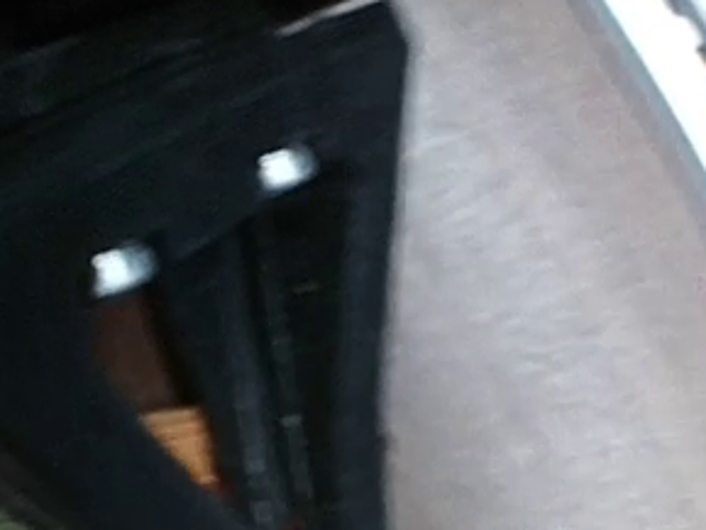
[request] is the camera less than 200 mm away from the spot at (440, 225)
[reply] Yes
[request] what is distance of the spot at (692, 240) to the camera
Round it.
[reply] 13 cm
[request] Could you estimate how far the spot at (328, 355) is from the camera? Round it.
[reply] 10 cm
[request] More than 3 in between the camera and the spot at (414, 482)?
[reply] Yes
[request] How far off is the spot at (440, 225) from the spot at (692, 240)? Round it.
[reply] 4 cm
